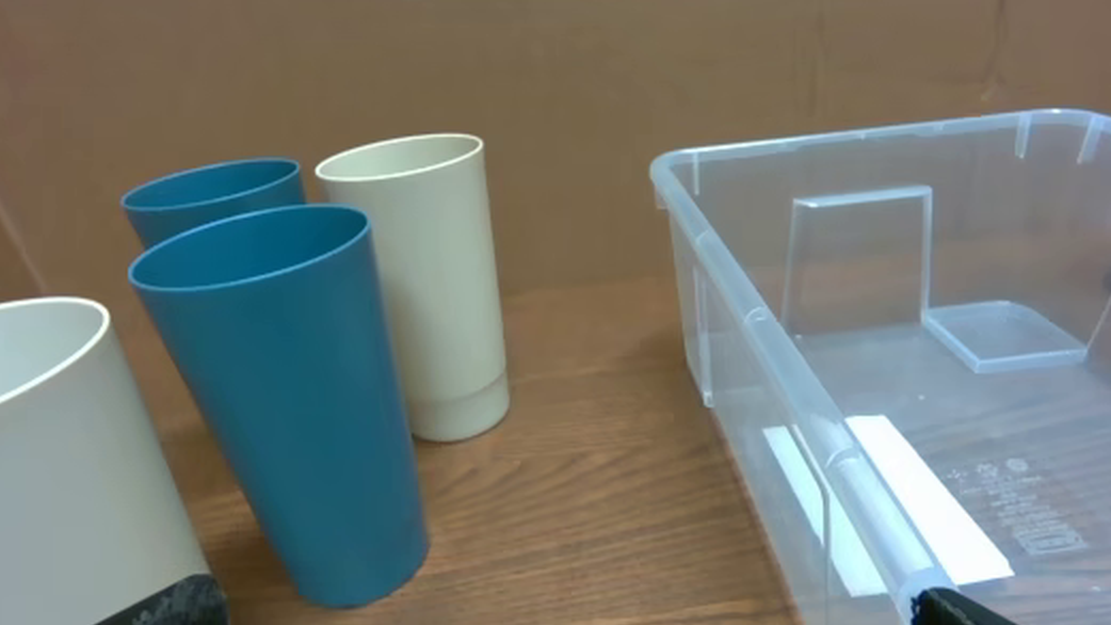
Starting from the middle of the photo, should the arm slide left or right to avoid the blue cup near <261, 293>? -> right
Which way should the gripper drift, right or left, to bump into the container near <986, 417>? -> right
